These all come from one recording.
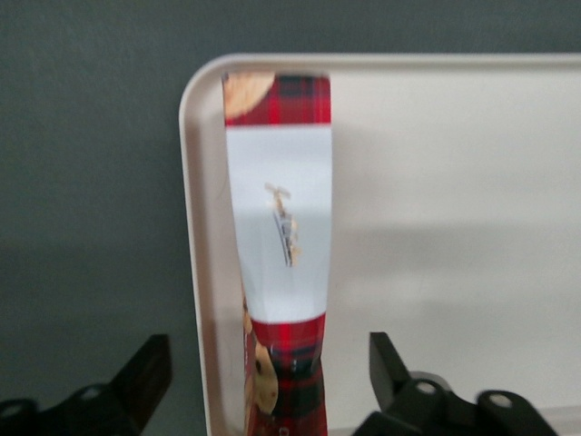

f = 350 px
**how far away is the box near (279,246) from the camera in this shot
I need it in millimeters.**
~131 millimetres.

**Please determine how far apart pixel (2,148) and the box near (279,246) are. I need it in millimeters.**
~174 millimetres.

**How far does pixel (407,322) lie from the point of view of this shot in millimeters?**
~241 millimetres.

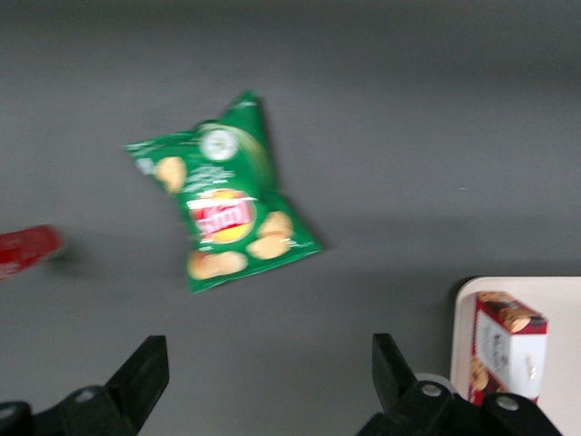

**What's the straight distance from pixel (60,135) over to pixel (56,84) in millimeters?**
~62 millimetres.

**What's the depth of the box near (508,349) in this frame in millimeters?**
~362 millimetres.

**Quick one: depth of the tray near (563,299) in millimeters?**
~453 millimetres.

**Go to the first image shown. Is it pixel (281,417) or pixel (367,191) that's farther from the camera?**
Pixel (367,191).

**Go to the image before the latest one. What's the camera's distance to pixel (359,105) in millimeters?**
~208 millimetres.

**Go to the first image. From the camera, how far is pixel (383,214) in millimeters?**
~224 millimetres.

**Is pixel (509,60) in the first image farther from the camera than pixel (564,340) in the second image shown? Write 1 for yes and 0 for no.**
0

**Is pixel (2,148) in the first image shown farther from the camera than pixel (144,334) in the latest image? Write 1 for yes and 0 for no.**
0

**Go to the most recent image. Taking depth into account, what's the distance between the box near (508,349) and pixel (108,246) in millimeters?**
~489 millimetres.

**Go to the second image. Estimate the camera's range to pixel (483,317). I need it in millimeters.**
~414 millimetres.

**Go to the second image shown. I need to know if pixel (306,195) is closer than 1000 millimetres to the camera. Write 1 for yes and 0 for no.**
1

